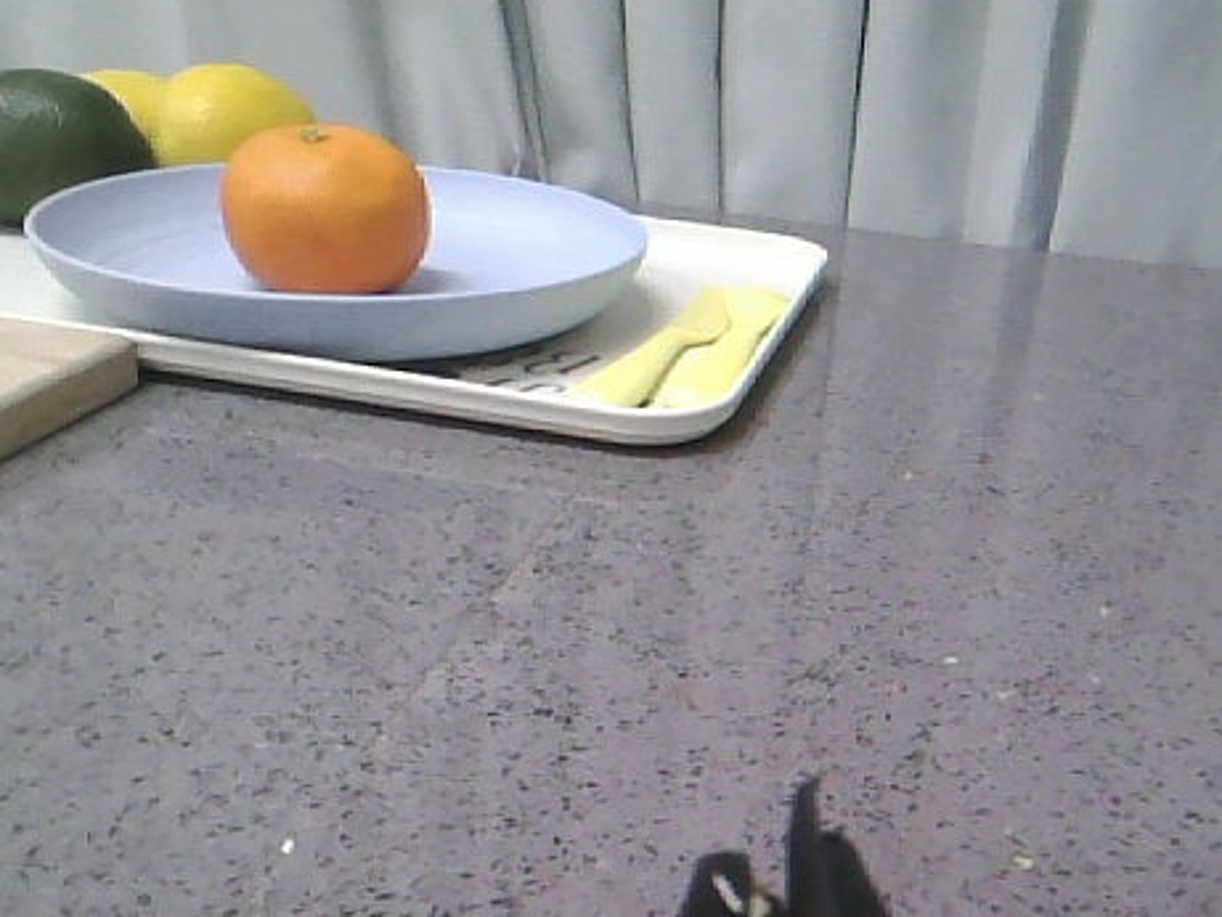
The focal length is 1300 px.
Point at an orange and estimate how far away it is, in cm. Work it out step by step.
Location: (324, 202)
Endpoints: (221, 208), (430, 208)
Size in the image = 430 - 221 = 209 px
Physical size ≈ 7.3 cm
Depth = focal length * physical size / size in the image = 1300 * 7.3 / 209 = 45.4 cm
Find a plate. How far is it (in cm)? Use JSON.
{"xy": [531, 255], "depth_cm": 58.1}
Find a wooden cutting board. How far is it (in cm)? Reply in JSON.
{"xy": [1, 382], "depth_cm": 37.7}
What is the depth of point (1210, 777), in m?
0.28
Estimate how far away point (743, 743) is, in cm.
27.4
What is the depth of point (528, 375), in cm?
45.7
